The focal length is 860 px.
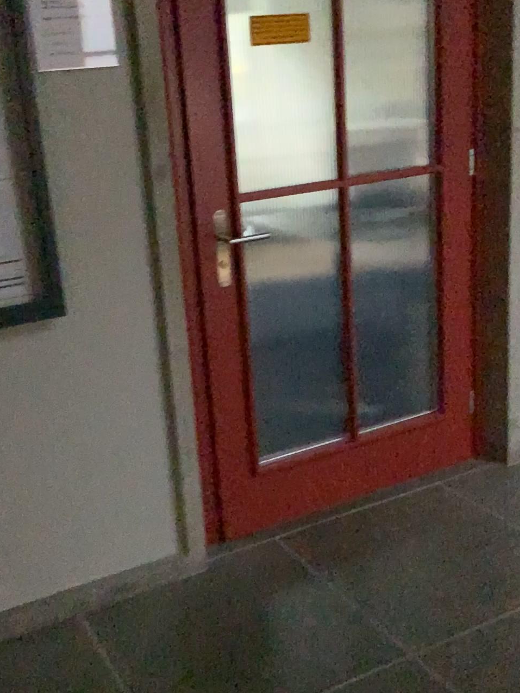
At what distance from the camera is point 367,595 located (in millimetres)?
2480

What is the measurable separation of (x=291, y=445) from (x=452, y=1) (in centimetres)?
155

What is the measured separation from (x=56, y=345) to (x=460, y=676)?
4.33 ft

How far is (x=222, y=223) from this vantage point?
2.54 m

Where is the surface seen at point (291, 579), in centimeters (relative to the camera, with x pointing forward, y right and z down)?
(259, 9, 69)

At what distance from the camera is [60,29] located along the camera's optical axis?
2.07m

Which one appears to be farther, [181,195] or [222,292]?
[222,292]

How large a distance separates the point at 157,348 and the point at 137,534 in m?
0.58

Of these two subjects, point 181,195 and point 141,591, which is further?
point 141,591

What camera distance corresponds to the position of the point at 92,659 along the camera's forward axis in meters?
2.25

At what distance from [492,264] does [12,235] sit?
5.61 feet

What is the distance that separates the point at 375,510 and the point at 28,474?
1205mm

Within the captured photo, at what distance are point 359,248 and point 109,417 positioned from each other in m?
1.89

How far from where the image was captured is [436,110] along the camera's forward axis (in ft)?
9.54

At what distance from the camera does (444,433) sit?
10.4 feet

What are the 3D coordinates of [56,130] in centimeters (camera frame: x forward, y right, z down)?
(213, -51, -55)

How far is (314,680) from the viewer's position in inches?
84.6

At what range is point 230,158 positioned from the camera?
252cm

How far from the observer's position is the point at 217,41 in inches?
93.3

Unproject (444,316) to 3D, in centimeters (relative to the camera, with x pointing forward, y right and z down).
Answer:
(305, 65, -11)
